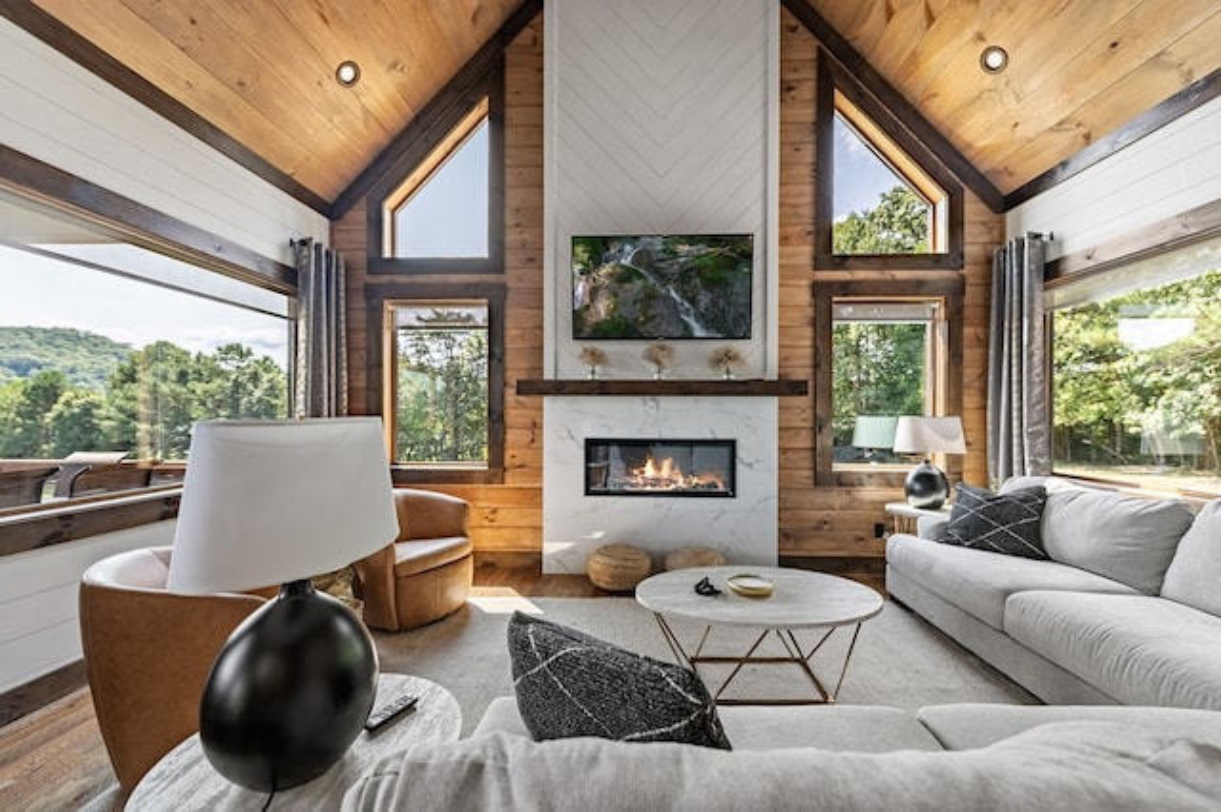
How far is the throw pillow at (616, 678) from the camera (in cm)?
94.5
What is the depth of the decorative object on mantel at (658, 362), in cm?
427.3
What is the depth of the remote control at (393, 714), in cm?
128.3
